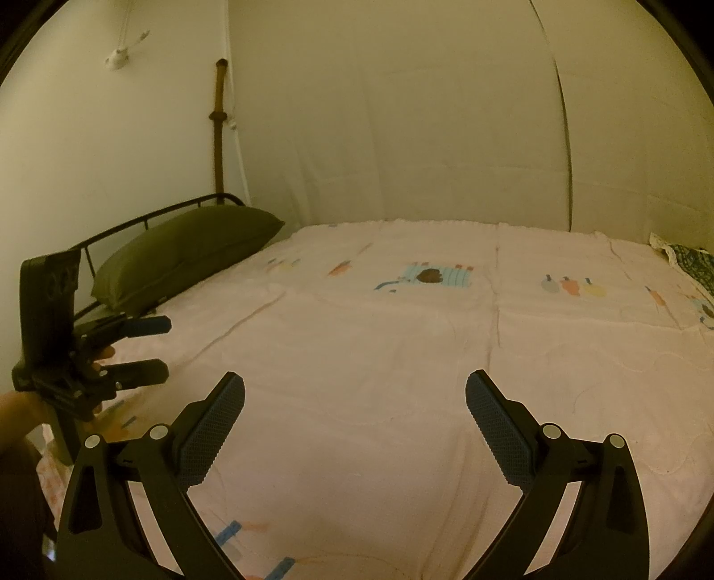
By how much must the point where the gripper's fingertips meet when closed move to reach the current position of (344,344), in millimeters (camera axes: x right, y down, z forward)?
(-9, 15, 174)

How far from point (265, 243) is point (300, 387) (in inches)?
24.80

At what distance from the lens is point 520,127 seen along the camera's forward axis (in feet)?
1.717

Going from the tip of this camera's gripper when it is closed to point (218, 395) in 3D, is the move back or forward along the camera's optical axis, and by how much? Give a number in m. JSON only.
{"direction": "back", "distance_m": 0.041}

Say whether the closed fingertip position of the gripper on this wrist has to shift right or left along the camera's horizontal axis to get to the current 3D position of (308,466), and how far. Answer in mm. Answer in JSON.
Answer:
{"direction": "left", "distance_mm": 32}

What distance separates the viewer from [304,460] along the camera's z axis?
173 mm

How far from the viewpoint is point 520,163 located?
577 mm

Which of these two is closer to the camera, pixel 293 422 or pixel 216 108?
pixel 293 422

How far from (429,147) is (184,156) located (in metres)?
0.905

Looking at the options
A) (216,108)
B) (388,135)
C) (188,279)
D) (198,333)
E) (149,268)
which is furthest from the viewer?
(216,108)

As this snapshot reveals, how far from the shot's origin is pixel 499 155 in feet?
1.951

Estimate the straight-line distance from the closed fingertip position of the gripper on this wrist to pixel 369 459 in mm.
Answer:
85

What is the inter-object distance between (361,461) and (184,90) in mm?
1324

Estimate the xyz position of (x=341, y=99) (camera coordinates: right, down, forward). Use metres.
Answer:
(-0.032, -0.637, 0.714)

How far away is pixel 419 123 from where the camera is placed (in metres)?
0.655

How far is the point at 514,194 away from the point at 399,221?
14.51 inches

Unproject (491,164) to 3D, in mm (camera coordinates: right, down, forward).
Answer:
(385, -367, 618)

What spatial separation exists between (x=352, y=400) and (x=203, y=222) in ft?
1.985

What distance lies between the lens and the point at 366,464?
16.4 cm

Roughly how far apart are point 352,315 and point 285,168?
81.9 centimetres

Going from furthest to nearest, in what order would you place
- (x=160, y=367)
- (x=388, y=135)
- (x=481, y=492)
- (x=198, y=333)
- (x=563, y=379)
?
(x=388, y=135)
(x=198, y=333)
(x=563, y=379)
(x=160, y=367)
(x=481, y=492)

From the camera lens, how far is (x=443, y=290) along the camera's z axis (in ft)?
1.246

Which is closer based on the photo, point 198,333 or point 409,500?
point 409,500

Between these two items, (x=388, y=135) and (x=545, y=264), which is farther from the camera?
(x=388, y=135)

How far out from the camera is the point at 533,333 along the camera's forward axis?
251 millimetres

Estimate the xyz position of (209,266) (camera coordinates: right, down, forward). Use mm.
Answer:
(-360, -82, 627)

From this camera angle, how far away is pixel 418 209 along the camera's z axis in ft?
2.601
